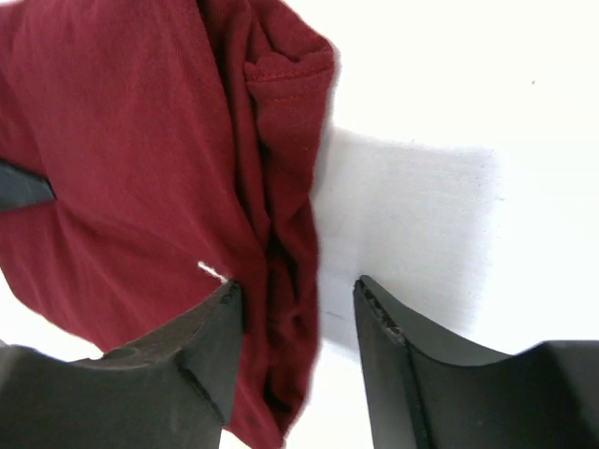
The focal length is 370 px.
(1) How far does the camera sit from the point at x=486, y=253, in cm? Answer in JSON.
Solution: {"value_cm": 11.9}
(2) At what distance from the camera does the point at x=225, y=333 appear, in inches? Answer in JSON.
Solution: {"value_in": 4.1}
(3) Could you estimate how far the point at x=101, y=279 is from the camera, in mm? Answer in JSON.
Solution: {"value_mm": 212}
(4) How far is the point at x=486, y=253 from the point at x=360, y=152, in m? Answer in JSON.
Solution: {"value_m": 0.053}
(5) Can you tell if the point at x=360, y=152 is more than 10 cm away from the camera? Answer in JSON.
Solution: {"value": true}
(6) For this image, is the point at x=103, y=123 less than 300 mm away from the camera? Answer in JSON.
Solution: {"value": true}
